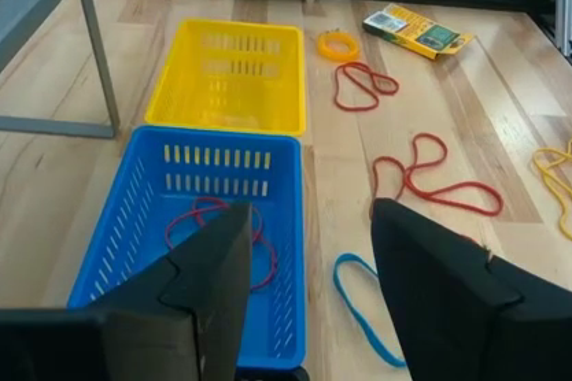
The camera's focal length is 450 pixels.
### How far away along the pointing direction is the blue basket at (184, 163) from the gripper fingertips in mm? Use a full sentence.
The approach depth from the fingertips to the blue basket at (184, 163) is about 196 millimeters.

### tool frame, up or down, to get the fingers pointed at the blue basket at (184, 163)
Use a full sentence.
In the gripper frame, pointing straight at the blue basket at (184, 163) requires the gripper to move down.

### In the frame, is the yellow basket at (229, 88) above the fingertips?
Yes.

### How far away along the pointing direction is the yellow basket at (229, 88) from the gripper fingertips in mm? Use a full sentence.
The approach depth from the fingertips to the yellow basket at (229, 88) is about 331 millimeters.

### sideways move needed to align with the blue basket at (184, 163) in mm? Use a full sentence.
Measured sideways from the fingers, the position of the blue basket at (184, 163) is 77 millimeters to the left.

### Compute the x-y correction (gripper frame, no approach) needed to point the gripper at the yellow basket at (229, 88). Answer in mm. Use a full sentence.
Aligning the claw with the yellow basket at (229, 88) in the end effector's frame takes 58 millimeters to the left and 45 millimeters down.

